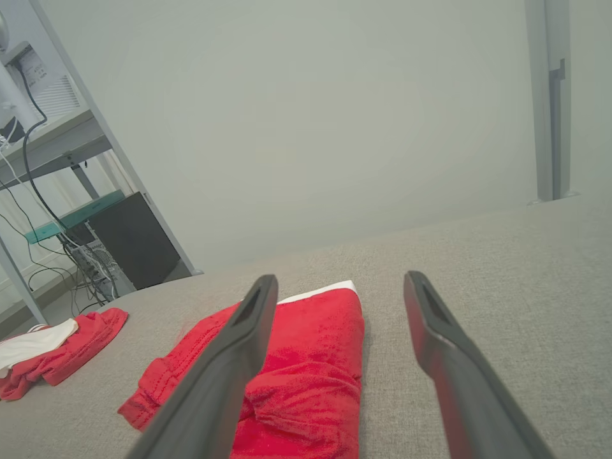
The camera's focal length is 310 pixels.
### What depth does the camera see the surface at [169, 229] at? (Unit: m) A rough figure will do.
0.96 metres

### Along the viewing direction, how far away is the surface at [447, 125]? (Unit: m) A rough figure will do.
0.63 metres

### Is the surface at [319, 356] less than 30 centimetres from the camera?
Yes

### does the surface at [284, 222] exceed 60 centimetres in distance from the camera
Yes

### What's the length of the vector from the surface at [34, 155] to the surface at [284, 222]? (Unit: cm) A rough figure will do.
79 centimetres

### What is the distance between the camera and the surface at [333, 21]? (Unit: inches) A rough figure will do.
24 inches

